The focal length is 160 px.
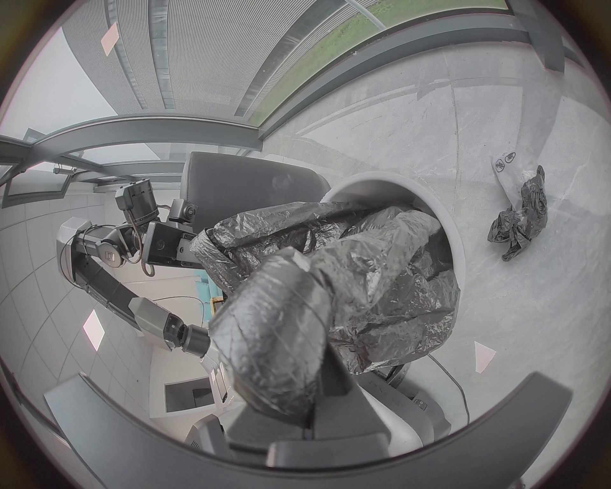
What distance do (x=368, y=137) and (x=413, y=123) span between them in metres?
0.135

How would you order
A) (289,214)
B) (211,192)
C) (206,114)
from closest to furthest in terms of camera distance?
(289,214) → (211,192) → (206,114)

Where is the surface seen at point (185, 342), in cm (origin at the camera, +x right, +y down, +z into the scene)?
(-31.5, 25.6, 33.0)

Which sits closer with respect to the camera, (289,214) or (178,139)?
(289,214)

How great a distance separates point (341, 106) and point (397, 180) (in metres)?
0.501

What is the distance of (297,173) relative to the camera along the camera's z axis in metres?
0.459

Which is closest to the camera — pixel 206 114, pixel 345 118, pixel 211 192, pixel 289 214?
pixel 289 214

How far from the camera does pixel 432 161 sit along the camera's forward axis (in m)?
0.271

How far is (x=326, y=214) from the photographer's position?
0.178 meters

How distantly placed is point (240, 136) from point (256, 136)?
110mm

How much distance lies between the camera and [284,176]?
42.9 centimetres

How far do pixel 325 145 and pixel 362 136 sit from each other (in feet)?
0.547

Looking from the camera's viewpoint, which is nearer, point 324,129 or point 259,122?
point 324,129

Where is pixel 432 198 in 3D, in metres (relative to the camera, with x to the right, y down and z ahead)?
(0.111, -0.041, 0.119)

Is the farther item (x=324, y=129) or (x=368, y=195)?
(x=324, y=129)

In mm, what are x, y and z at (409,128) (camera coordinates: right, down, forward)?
(244, -272, 294)

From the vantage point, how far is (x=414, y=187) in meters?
0.130

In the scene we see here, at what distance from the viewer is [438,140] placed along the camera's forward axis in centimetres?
24.7

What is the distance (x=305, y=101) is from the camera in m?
0.548

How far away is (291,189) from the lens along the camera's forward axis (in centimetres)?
43.0

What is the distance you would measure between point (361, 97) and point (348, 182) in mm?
424

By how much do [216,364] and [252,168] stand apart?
517 mm

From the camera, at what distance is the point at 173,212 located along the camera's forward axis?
18.8 centimetres
